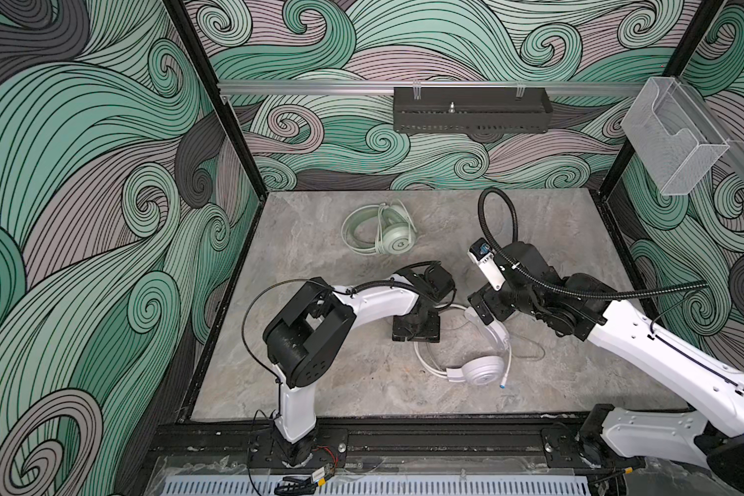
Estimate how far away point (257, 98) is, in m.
1.023
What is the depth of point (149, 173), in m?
0.761
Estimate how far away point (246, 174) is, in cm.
119.1
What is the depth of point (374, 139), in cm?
114.4
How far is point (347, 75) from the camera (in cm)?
97.4
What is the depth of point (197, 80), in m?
0.937
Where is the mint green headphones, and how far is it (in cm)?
(382, 229), 103.6 cm
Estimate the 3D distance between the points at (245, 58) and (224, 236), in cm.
49.7
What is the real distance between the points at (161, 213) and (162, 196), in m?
0.038
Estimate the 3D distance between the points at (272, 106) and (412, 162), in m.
0.452
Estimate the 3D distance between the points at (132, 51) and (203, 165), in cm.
30.2
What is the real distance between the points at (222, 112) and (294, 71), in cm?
24.9
